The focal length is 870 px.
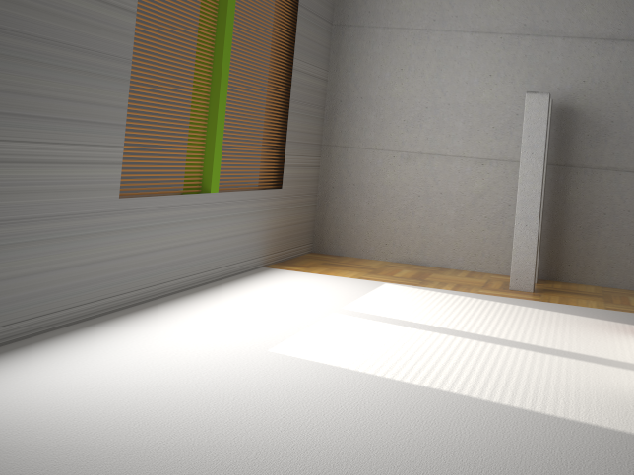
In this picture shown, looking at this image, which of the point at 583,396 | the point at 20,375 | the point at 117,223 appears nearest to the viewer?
the point at 20,375

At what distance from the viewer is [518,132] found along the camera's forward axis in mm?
8155

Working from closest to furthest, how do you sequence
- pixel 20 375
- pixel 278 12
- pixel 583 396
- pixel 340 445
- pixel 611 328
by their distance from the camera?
pixel 340 445 → pixel 20 375 → pixel 583 396 → pixel 611 328 → pixel 278 12

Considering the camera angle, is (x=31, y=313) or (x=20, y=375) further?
(x=31, y=313)

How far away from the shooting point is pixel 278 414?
353 cm

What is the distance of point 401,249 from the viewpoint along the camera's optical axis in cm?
858

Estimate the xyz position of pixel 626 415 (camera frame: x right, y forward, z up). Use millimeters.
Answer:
(1364, 3865, -782)

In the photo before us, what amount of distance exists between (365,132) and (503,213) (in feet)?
5.17

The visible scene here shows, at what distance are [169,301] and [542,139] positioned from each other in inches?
135

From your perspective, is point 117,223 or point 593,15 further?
point 593,15

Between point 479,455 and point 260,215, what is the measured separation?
4343mm

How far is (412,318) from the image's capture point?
5755 millimetres

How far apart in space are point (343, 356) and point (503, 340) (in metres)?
1.20

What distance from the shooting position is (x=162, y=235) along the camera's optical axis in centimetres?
568

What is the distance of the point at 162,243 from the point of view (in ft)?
18.7

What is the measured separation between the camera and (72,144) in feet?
15.0

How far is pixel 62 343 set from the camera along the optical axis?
4399 millimetres

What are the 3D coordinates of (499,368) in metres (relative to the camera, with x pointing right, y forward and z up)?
(0.95, 4.56, -0.67)

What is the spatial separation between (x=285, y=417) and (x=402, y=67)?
556 cm

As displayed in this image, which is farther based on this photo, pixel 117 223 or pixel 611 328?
pixel 611 328

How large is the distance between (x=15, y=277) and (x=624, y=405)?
9.54ft

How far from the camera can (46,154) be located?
437cm

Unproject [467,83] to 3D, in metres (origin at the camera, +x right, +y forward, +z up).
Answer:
(1.45, 8.26, 1.49)
